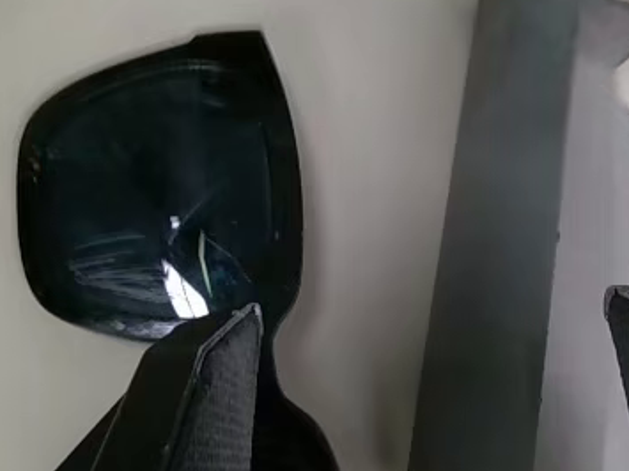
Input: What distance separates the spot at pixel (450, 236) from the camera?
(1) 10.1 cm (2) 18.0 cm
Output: 2
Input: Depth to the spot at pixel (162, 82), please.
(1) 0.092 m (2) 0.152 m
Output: 2
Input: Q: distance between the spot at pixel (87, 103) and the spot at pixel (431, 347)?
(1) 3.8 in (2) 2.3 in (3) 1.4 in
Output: 1
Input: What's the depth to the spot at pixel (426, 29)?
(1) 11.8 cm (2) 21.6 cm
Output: 2
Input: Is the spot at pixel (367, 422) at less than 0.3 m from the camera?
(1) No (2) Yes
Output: 2
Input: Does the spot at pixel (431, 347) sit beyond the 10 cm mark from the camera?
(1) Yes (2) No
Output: 1
